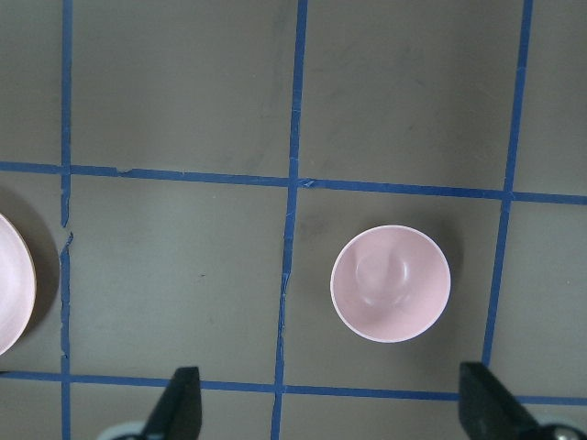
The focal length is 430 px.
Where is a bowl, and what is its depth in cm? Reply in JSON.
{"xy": [390, 280], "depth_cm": 47.5}
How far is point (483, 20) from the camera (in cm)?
44.2
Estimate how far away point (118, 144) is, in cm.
45.3
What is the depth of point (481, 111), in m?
0.45
